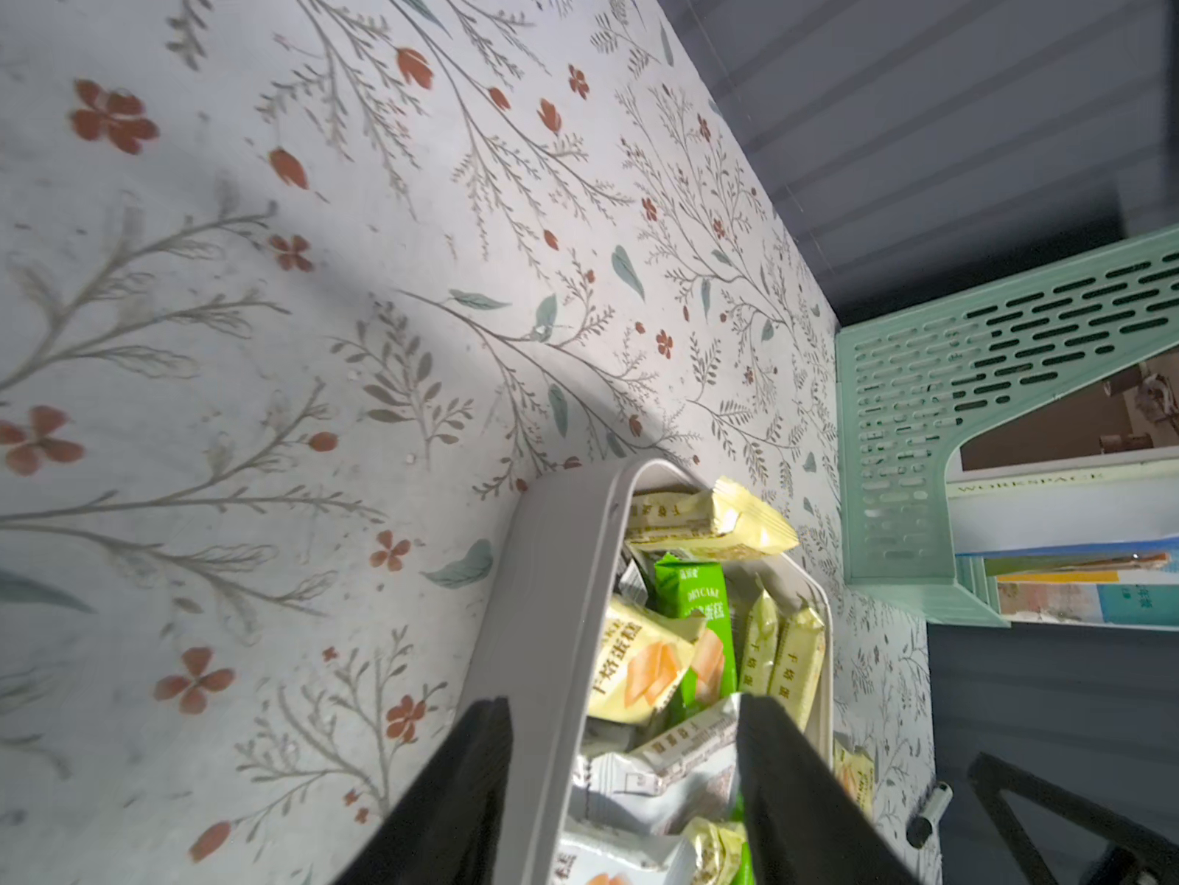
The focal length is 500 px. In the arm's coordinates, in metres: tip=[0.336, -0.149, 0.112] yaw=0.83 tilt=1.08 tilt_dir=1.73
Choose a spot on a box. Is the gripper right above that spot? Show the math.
Box: pixel (699, 594)
Going straight down, the gripper lands at: (384, 676)
Error right in the picture ≈ 0.138 m
Error up in the picture ≈ 0.024 m
Picture right, in the arm's axes = (cos(yaw), sin(yaw)) = (cos(0.83), sin(0.83)) = (0.675, 0.738)
Picture up, in the arm's axes = (-sin(yaw), cos(yaw)) = (-0.738, 0.675)
Move = error right × picture right + error up × picture up = 0.138 × (0.675, 0.738) + 0.024 × (-0.738, 0.675) = (0.075, 0.118) m
Goal = tip + move = (0.336, -0.149) + (0.075, 0.118) = (0.411, -0.031) m
Length of the move = √(0.075² + 0.118²) = 0.140 m
Lined up (within 0.02 m)? 0.140 ≥ 0.02, so no
